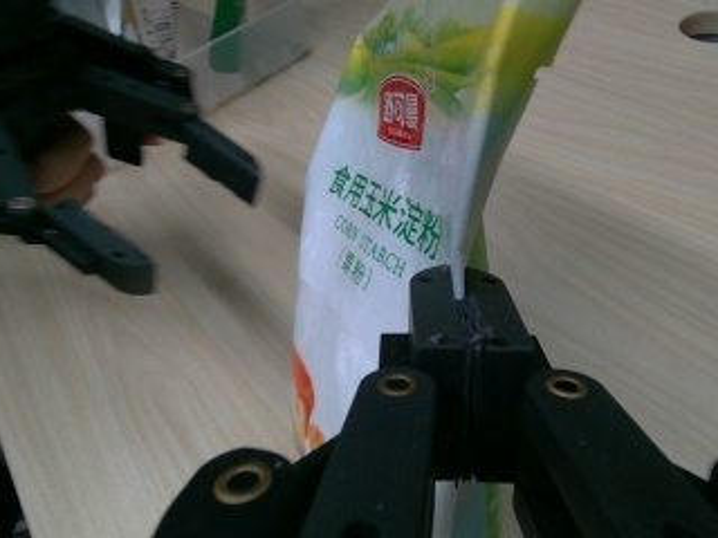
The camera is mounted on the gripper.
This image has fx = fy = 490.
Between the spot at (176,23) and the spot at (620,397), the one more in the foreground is the spot at (620,397).
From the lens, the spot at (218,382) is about 24.7 cm away.
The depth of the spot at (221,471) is 5.8 cm.
